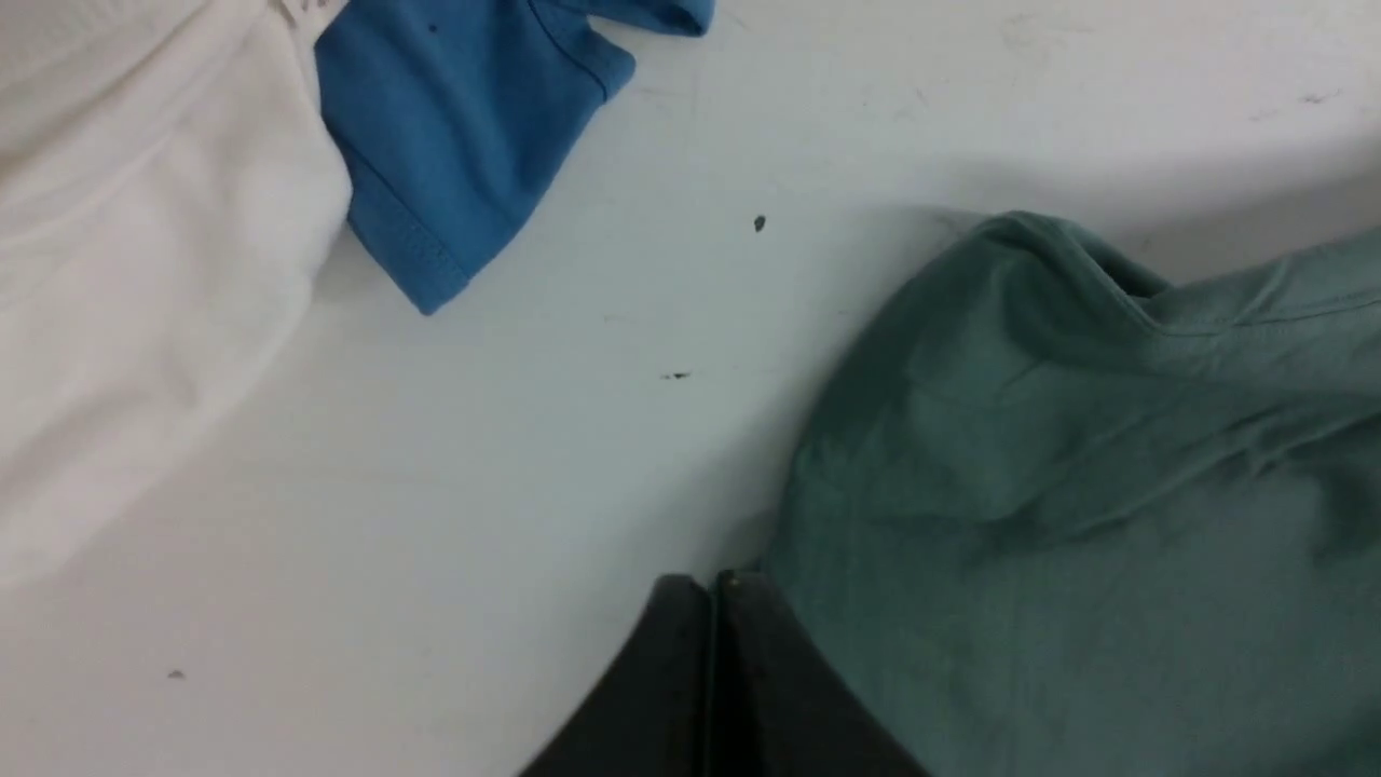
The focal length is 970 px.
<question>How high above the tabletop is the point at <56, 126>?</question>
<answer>It's 69 mm up.</answer>
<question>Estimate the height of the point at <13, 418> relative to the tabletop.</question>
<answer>It's 17 mm up.</answer>
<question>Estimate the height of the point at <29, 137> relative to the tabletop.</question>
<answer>Its height is 69 mm.</answer>
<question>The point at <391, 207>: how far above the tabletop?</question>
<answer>Its height is 24 mm.</answer>
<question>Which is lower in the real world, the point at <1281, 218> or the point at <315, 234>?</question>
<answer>The point at <1281, 218> is lower.</answer>
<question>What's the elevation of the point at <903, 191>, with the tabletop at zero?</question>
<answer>Its height is 0 mm.</answer>
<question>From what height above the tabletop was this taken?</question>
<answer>It's 261 mm up.</answer>
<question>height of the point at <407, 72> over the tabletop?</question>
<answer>Its height is 30 mm.</answer>
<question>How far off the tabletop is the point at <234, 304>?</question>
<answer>It's 18 mm up.</answer>
